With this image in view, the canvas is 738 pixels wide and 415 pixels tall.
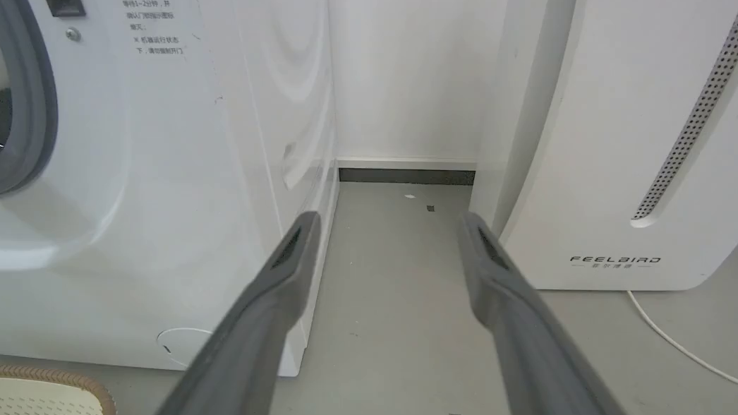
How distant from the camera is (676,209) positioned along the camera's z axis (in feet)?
1.50

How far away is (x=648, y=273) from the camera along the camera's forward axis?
0.56 m

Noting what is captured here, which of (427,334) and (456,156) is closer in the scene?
(427,334)

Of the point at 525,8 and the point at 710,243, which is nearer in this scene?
the point at 525,8

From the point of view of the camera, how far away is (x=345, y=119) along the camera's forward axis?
79.8 centimetres

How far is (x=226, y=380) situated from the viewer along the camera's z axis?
6.2 cm

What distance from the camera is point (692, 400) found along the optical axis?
0.46 meters

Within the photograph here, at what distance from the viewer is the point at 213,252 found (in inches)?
12.94

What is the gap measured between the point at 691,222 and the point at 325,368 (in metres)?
0.57

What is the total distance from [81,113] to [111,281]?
0.18m

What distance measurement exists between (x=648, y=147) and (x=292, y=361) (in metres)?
0.51

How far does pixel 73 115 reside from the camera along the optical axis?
27.2cm

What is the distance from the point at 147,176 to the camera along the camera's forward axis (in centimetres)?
27.8

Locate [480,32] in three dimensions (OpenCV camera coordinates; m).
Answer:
(0.215, -0.341, 0.659)

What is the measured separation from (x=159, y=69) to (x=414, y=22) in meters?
0.56

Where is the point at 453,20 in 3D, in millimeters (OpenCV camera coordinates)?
(161, -359, 652)

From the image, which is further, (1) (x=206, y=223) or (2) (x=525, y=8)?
(2) (x=525, y=8)

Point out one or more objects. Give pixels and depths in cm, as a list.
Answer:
- washing machine [143, 199]: 29.3 cm
- grey door seal [38, 92]: 26.0 cm
- white appliance [602, 128]: 38.8 cm
